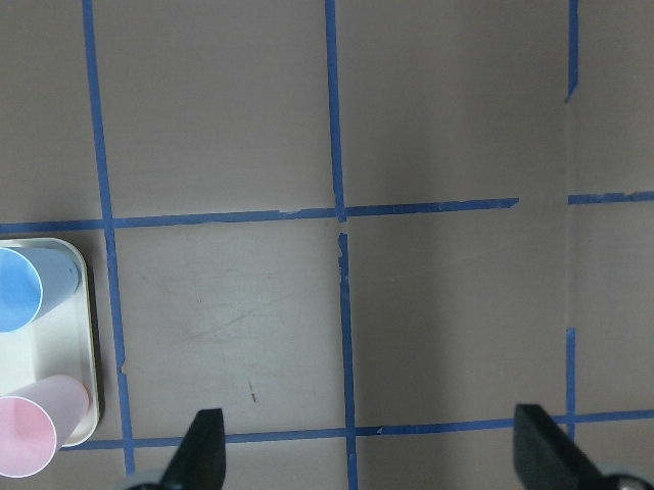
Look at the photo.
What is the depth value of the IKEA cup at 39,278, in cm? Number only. 41
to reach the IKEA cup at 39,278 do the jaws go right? nope
